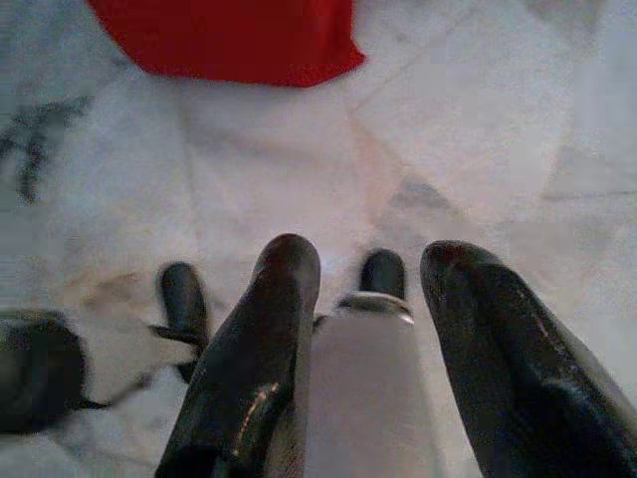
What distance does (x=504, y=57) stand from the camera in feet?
2.00

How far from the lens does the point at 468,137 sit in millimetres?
611

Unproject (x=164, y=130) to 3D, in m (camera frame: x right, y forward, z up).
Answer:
(-0.249, 0.654, 0.167)

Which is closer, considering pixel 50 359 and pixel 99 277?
pixel 50 359

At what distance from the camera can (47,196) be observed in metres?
0.67

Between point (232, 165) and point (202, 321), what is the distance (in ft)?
0.81

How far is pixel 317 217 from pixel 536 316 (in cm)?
57.1

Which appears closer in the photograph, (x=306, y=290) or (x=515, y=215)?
(x=306, y=290)

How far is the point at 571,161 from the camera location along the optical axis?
0.60 meters

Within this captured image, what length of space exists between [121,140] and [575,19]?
739mm

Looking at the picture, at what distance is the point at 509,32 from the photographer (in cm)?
61.0

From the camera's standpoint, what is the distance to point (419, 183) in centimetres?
61.7

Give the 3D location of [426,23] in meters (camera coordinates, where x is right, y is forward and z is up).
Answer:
(0.169, 0.619, 0.325)

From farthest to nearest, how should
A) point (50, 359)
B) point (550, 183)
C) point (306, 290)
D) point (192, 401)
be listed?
point (550, 183), point (50, 359), point (306, 290), point (192, 401)

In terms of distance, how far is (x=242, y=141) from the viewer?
64.5 cm

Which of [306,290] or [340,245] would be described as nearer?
[306,290]

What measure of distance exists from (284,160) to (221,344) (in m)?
0.59

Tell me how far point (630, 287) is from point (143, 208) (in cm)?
76.5

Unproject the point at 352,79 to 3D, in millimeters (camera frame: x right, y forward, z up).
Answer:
(56, 627, 241)

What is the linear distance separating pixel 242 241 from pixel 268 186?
0.319 ft

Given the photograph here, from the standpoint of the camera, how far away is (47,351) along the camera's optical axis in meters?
0.30

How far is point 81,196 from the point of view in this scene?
667 millimetres

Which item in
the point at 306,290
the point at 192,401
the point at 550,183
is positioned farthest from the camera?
the point at 550,183
